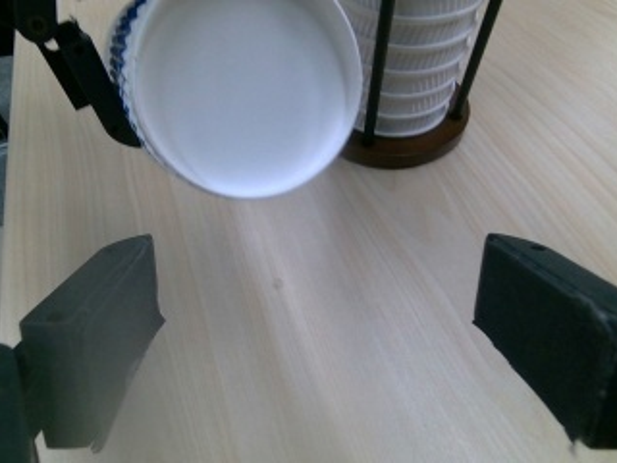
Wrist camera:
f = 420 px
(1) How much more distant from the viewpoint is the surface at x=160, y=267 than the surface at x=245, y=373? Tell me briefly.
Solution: Estimated 0.033 m.
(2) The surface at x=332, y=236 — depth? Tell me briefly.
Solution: About 0.246 m from the camera.
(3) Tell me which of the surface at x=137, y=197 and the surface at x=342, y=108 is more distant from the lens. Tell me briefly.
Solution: The surface at x=137, y=197, by depth.
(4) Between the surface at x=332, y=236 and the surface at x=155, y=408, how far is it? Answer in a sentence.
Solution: The distance is about 0.129 m.
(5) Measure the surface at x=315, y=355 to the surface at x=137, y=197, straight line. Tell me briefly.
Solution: Best guess: 0.152 m.
